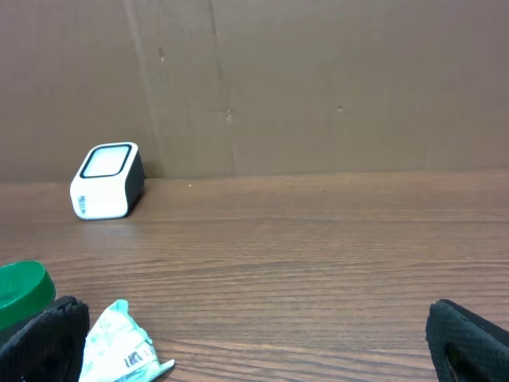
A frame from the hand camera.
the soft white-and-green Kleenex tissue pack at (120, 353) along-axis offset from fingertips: 12.4 cm
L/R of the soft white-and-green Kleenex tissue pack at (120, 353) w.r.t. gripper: left
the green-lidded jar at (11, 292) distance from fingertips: 27.5 cm
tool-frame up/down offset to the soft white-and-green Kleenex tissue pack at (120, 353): down 16.4 cm
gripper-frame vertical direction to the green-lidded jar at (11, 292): down
